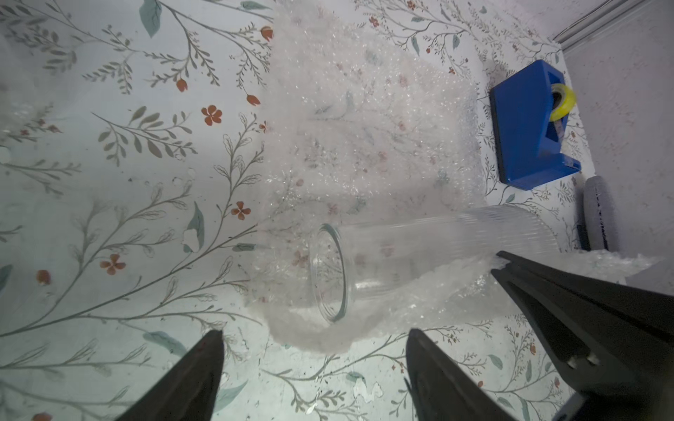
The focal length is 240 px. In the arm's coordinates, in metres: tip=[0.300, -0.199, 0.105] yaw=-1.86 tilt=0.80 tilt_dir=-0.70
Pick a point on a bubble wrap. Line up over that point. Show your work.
Bubble wrap: at (364, 108)
Spot straight below the gripper: (274, 308)
Gap right in the image ≈ 0.090 m
Gap up in the image ≈ 0.188 m
Image right, in the arm's axes = (cos(yaw), sin(yaw)) = (cos(-1.86), sin(-1.86)) = (-0.285, -0.958)
Image up, in the arm's axes = (-sin(yaw), cos(yaw)) = (0.958, -0.285)
Move = gap right × image right + gap up × image up = 0.090 × (-0.285, -0.958) + 0.188 × (0.958, -0.285) = (0.154, -0.140) m
New position = tip + move = (0.300, -0.199) + (0.154, -0.140) = (0.454, -0.339) m
Distance to move = √(0.154² + (-0.140)²) = 0.208 m
Already lined up (within 0.02 m)? 0.208 ≥ 0.02, so no
